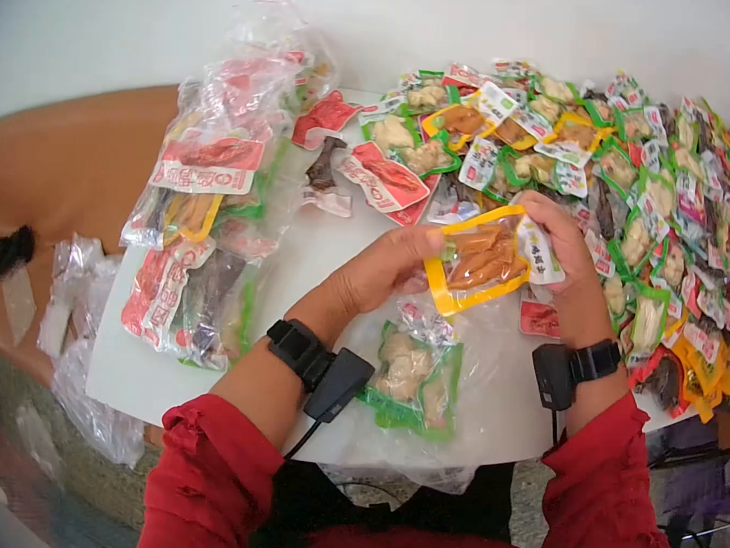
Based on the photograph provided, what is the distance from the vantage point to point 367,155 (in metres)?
0.456

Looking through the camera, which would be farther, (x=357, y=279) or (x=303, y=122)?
(x=303, y=122)

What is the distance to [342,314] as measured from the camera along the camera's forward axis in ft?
0.997

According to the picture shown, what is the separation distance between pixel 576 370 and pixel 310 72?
55.7cm

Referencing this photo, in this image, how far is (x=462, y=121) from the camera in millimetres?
442

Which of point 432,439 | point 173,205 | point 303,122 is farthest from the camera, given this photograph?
point 303,122

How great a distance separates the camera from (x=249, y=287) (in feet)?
1.061

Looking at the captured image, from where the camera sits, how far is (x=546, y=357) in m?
0.286

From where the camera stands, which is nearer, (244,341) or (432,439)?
(432,439)

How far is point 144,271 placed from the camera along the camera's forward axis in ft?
0.998

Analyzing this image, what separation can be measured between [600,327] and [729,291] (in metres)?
0.444

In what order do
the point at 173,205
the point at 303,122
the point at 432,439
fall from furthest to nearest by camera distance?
the point at 303,122
the point at 173,205
the point at 432,439

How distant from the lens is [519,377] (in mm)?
328

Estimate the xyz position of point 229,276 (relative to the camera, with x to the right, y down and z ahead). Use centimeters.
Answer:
(-13.7, 0.3, 31.5)

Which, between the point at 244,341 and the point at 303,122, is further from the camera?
the point at 303,122

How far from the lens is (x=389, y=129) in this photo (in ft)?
1.578

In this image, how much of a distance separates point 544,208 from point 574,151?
207 millimetres

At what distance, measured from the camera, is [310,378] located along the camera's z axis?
0.278 m

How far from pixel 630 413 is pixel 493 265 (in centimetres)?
21.8

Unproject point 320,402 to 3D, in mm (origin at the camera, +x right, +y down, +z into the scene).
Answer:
(-41, 111, 273)

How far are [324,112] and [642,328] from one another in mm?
583

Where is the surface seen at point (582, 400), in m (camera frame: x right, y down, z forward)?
(0.218, 0.136, 0.271)

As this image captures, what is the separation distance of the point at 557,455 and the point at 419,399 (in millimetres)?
159
